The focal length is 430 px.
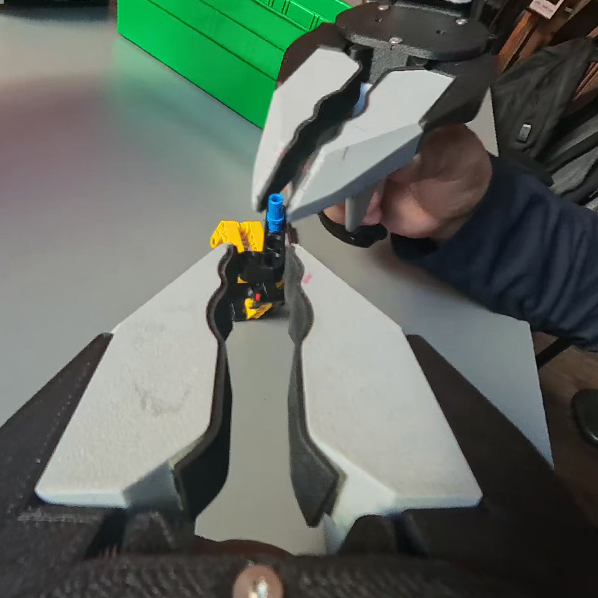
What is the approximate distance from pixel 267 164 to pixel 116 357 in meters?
0.096

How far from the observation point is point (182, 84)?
438mm

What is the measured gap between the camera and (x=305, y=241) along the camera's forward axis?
33.0 cm

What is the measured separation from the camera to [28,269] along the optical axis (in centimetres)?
21.3

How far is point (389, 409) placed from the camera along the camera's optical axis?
0.261 feet

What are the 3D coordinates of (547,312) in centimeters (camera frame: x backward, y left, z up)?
(-35.9, -19.2, -0.9)

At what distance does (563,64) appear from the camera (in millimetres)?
1025

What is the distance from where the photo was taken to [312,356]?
0.090 m

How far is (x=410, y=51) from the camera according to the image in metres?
0.198

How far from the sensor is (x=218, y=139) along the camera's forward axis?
15.17 inches

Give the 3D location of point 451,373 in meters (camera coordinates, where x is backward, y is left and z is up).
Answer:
(-0.088, -0.029, -0.014)

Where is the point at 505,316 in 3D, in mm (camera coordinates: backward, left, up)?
(-363, -162, -13)

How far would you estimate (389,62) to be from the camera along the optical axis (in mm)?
204
